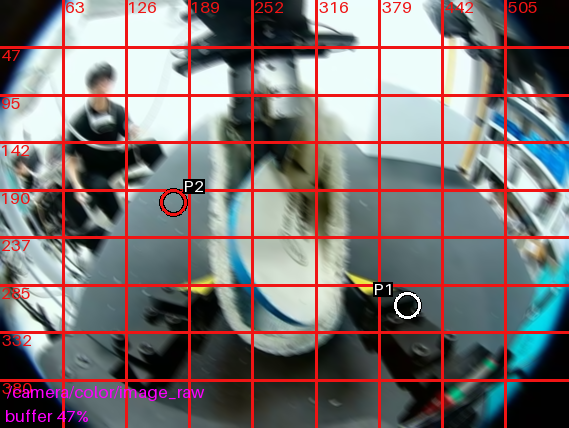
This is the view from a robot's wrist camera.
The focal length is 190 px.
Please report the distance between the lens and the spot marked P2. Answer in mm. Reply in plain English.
Along the camera's viewing axis, the spot marked P2 is 199 millimetres out.
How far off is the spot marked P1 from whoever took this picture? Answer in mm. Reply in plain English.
By my estimate, the spot marked P1 is 64 millimetres from the camera.
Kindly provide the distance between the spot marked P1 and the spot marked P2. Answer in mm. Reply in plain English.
The spot marked P1 and the spot marked P2 are 240 millimetres apart.
